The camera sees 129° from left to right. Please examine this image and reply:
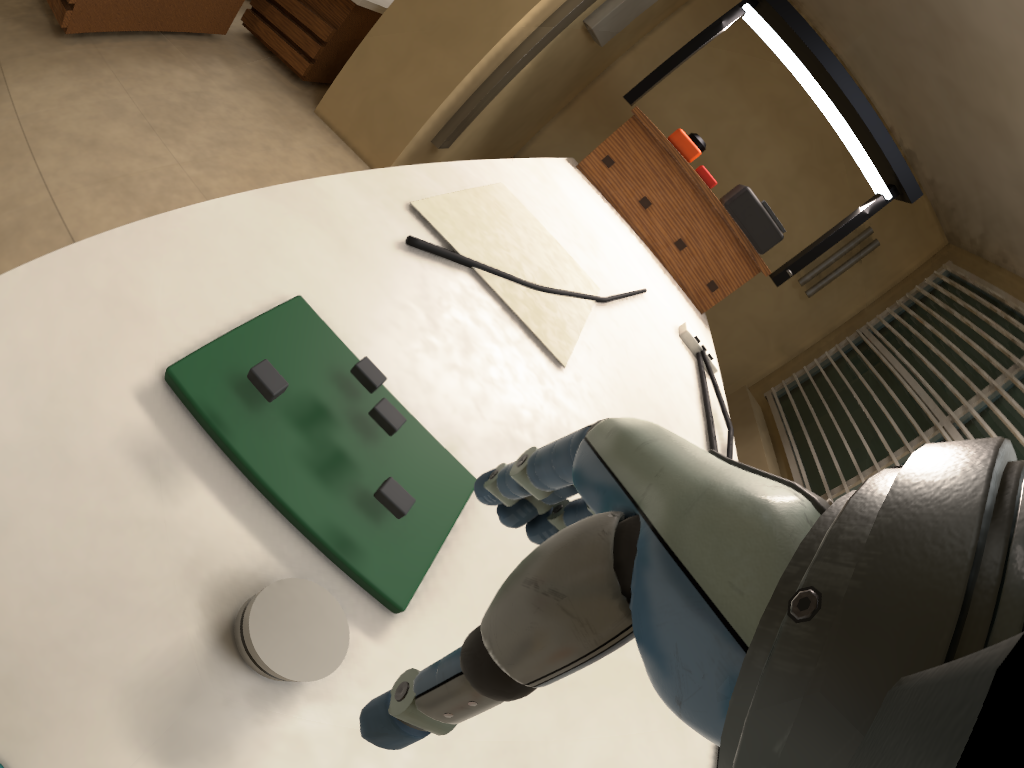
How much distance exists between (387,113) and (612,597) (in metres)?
2.766

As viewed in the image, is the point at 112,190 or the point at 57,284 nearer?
the point at 57,284

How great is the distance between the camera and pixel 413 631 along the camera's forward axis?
34.6 cm

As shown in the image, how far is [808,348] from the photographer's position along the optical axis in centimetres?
425.0

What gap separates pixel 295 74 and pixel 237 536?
3.400 meters

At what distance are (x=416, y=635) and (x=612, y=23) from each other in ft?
11.252

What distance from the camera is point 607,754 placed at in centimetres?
38.8

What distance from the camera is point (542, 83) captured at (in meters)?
2.899

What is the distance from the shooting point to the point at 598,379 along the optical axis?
0.891 metres

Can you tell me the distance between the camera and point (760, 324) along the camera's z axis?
14.229 feet

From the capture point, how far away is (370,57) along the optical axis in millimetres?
2068

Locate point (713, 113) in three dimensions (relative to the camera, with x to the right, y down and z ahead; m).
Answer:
(1.924, -2.583, 3.519)

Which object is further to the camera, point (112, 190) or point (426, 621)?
point (112, 190)

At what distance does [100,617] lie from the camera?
17.9 cm

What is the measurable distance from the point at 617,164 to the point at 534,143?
238.6cm

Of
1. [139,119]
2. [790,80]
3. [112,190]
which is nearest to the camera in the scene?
[112,190]

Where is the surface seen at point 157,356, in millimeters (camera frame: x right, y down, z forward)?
(-300, -23, 304)

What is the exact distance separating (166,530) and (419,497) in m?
0.230

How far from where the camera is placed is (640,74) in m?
3.549

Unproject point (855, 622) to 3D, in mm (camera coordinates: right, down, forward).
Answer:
(29, 20, 27)

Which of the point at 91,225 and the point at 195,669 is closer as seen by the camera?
the point at 195,669

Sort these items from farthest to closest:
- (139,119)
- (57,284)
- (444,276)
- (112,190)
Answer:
1. (139,119)
2. (112,190)
3. (444,276)
4. (57,284)

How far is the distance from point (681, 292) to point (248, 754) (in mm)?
2530
